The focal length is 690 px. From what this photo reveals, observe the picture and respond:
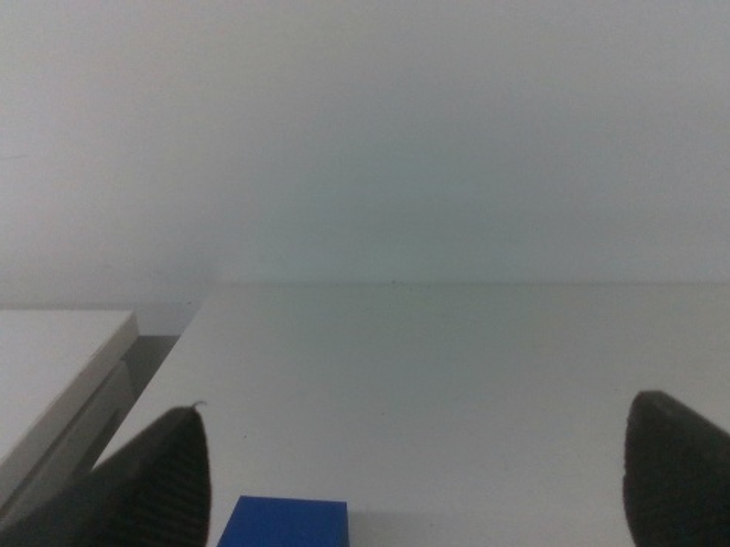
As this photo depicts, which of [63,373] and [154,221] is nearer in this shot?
[63,373]

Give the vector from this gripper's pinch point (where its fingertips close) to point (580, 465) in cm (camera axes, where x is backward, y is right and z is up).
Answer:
(-29.0, 11.9, -8.7)

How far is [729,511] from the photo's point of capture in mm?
84

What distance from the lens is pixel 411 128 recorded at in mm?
596

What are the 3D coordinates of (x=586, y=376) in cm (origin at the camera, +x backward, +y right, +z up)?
(-49.6, 16.2, -7.5)

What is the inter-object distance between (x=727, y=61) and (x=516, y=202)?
203mm

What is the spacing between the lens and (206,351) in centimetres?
56.0

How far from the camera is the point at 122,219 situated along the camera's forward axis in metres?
0.661

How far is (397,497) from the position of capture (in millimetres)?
392

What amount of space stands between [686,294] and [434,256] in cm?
23.1

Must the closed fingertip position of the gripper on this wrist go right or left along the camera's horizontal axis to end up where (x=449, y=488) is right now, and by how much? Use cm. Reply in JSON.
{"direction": "right", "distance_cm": 3.9}

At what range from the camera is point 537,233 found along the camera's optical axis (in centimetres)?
62.5

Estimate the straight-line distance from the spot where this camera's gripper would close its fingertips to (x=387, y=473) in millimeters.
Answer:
308

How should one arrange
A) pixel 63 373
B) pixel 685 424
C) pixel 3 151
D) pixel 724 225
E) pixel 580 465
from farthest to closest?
pixel 3 151 > pixel 724 225 > pixel 63 373 > pixel 580 465 > pixel 685 424

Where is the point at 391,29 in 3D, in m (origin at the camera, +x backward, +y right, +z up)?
(-0.564, 0.022, 0.199)

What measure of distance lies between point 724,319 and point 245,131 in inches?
17.30

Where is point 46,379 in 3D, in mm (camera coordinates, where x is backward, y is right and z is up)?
(-530, -238, -79)

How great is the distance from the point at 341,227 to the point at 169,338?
21.3 centimetres

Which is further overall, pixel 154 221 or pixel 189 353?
pixel 154 221

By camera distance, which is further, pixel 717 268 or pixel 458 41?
pixel 717 268

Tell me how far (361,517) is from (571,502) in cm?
11.7

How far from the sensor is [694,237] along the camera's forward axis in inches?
24.09

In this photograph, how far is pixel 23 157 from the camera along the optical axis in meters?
0.643

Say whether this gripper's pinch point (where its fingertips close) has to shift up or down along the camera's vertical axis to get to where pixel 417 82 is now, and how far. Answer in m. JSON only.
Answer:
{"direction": "up", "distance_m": 0.190}

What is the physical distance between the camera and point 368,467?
0.419 metres

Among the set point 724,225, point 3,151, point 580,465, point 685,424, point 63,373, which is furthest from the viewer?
point 3,151

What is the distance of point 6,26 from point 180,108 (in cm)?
15.3
